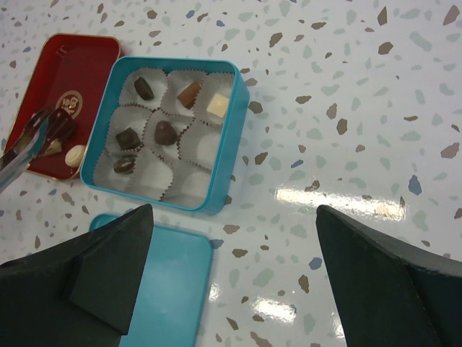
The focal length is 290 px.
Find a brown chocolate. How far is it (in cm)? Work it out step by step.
Location: (188, 95)
Opposite edges: (182, 104), (200, 86)
Apparent size = sqrt((200 - 182)^2 + (104 - 86)^2) = 25 px
Real size: about 3.5 cm
Distance from the camera = focal length * real size / apparent size = 290 * 3.5 / 25 = 40.6 cm
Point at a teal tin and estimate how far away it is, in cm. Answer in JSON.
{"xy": [214, 202], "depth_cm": 32.6}
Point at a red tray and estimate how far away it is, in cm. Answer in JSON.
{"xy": [74, 64], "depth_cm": 48.4}
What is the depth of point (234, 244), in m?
0.348
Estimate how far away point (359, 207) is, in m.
0.319
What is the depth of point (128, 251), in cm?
11.6
